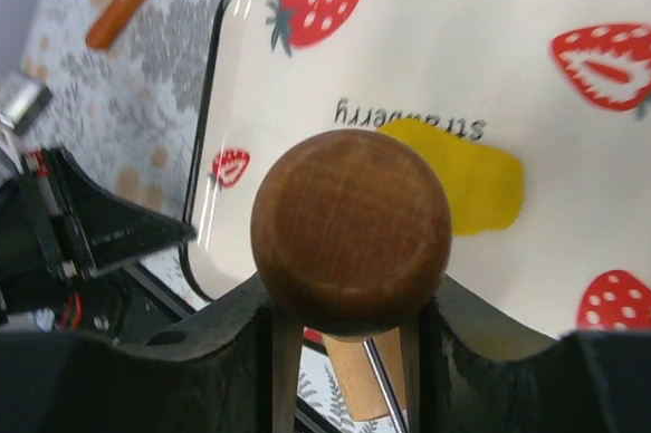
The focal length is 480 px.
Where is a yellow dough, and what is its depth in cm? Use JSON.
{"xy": [479, 170], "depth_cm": 28.7}
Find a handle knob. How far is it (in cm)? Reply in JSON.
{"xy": [351, 219], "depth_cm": 8.1}
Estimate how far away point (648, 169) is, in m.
0.246
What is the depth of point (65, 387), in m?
0.032
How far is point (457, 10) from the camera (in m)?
0.303
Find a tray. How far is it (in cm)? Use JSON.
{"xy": [567, 53], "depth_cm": 26.9}
